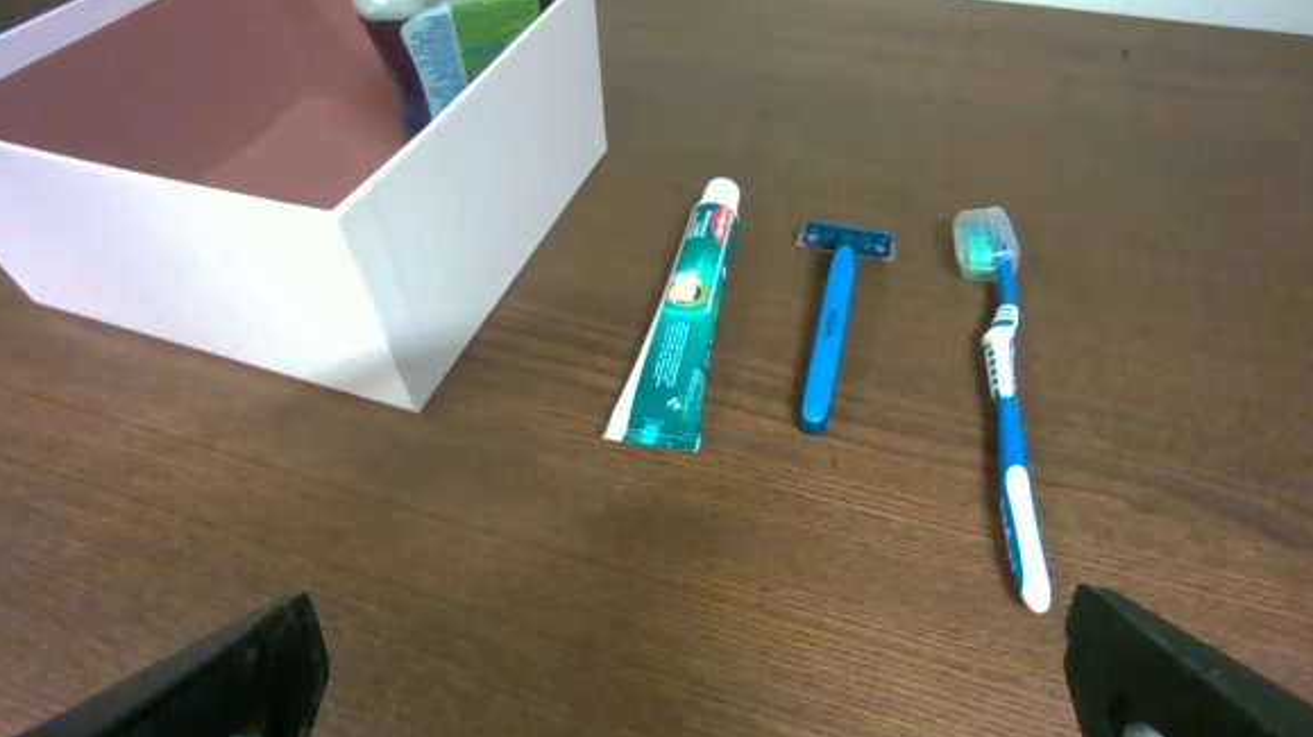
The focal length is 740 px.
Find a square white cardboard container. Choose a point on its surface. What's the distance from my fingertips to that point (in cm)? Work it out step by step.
Where the fingertips would meet: pixel (674, 634), depth ≈ 9.5 cm
Square white cardboard container: pixel (343, 295), depth ≈ 23.3 cm
Forward = object depth - fingertip depth = 23.3 - 9.5 = 13.8 cm
Right of the fingertips ≈ -10.5 cm
Down from the fingertips ≈ -5.7 cm
Distance = sqrt(forward^2 + right^2 + down^2) = sqrt(13.8^2 + (-10.5)^2 + (-5.7)^2) = 18.3 cm
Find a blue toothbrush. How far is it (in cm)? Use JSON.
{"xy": [987, 250], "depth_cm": 32.4}
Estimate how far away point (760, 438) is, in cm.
27.1
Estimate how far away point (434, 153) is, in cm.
24.3
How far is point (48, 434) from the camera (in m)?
0.273
